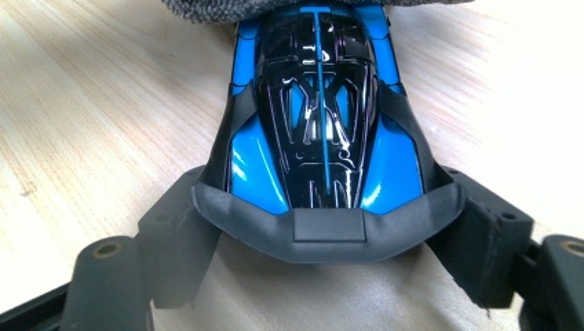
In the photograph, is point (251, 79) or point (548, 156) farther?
point (548, 156)

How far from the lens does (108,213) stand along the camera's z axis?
4.25 inches

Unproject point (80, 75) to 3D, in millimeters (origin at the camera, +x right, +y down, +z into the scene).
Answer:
(-103, -44, 145)

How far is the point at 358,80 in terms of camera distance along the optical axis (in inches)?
3.46

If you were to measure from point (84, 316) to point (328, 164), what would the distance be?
0.183 feet

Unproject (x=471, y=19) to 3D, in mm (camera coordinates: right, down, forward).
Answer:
(99, -79, 162)

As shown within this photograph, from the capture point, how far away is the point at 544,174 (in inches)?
4.49

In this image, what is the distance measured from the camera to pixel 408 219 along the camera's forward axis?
6.4 cm

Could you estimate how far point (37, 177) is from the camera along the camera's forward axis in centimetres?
11.6

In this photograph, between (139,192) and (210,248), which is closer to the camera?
(210,248)

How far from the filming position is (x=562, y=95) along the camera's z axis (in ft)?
0.440

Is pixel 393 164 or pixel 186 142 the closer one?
pixel 393 164

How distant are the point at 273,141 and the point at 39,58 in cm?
15.0

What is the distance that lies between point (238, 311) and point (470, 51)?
0.518ft

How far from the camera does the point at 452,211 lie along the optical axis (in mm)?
65

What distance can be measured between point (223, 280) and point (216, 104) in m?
0.075

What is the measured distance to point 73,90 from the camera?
139 millimetres
